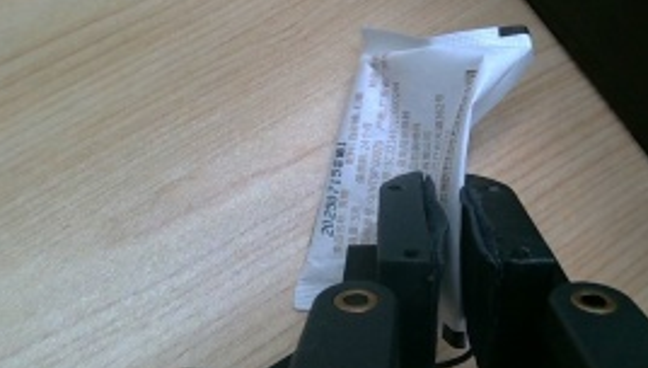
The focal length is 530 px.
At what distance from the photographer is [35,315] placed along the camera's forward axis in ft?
0.364

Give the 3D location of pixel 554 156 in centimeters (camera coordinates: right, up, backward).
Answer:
(5.8, 0.7, -12.4)

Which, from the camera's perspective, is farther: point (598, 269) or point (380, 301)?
point (598, 269)

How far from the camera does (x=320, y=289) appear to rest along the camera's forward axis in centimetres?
11.3

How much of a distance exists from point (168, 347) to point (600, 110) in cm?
11.7

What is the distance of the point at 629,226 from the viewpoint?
120 mm

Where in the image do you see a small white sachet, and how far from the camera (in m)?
(405, 131), 0.106 m

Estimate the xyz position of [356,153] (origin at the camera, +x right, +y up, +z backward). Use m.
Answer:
(0.007, 0.006, -0.112)

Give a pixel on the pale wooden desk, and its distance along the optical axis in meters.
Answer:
(66, 144), 0.121 meters

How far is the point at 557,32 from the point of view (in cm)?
13.2

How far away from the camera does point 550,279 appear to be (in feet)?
0.228

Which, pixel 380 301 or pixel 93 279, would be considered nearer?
pixel 380 301

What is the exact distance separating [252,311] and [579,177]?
83mm

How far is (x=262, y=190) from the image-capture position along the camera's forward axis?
12.0cm

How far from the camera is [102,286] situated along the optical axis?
11.3cm

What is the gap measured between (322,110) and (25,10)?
71 mm

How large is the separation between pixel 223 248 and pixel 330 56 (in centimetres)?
5.2

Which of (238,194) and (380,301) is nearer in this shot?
(380,301)

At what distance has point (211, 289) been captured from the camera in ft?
0.372
